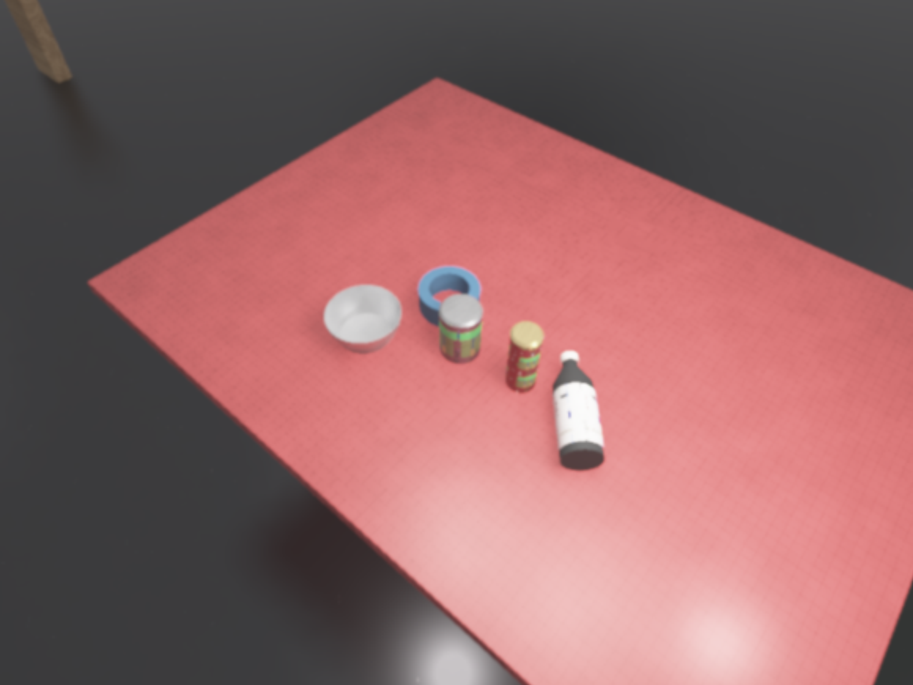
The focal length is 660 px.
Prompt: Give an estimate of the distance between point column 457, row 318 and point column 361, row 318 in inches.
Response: 8.9 in

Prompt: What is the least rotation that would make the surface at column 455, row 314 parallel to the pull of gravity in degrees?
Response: 88°

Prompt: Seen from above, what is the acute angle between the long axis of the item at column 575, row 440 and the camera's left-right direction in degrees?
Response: 89°

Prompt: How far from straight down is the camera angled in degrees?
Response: 39°

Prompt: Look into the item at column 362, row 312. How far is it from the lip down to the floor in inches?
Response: 2.2 in

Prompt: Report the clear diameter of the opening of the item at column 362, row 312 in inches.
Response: 5.2 in

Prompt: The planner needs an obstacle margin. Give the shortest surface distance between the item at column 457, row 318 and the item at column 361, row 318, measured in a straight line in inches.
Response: 2.8 in

